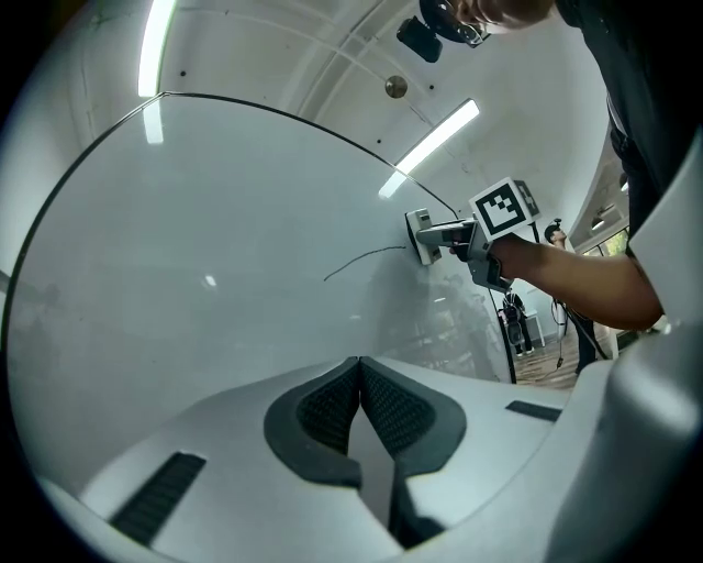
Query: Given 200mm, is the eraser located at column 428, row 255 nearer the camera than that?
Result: No.
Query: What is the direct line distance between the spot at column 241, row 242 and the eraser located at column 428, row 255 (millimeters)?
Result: Close to 316mm.
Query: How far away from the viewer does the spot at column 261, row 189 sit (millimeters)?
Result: Approximately 217mm.
